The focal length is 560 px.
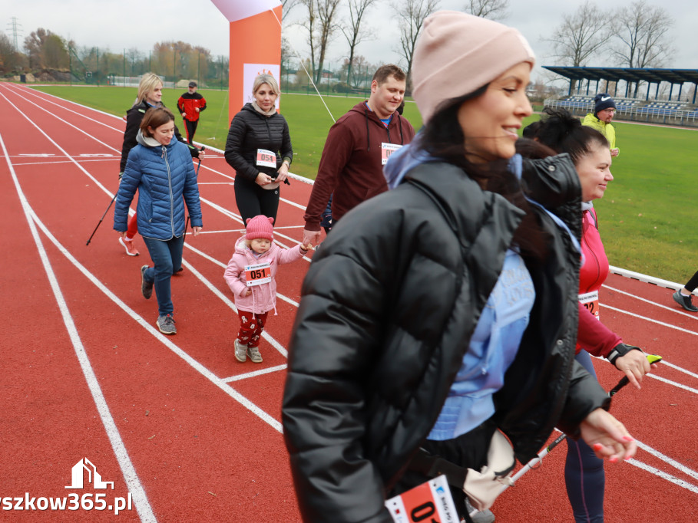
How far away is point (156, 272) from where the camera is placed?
5.19 meters

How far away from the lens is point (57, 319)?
5.47 m

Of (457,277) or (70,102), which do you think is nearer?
(457,277)

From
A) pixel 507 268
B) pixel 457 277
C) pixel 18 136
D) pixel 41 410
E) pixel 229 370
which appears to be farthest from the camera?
pixel 18 136

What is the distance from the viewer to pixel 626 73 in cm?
5834

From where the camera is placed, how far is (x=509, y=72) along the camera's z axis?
130cm

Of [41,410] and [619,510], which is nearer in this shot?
[619,510]

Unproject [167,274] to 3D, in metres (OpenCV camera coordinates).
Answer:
(-1.68, 0.12, 5.20)

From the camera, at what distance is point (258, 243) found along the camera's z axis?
182 inches

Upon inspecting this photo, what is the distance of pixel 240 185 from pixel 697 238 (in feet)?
28.5

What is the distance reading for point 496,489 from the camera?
4.51 feet

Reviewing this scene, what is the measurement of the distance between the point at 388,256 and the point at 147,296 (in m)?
5.32

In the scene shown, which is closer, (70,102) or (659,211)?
(659,211)

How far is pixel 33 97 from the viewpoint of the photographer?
4279 centimetres

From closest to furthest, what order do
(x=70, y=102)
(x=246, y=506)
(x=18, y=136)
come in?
(x=246, y=506) → (x=18, y=136) → (x=70, y=102)

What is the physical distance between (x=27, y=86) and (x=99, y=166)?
62811 millimetres

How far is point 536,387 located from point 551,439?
2.89m

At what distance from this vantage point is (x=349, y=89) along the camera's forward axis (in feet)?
254

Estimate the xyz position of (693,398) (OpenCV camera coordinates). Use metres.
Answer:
(2.86, 1.14, 4.62)

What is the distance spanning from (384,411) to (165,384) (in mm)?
3656

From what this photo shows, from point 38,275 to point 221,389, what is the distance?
3570 millimetres

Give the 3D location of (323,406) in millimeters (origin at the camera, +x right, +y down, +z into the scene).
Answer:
(-49, 278, 1076)

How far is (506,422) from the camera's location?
146 centimetres
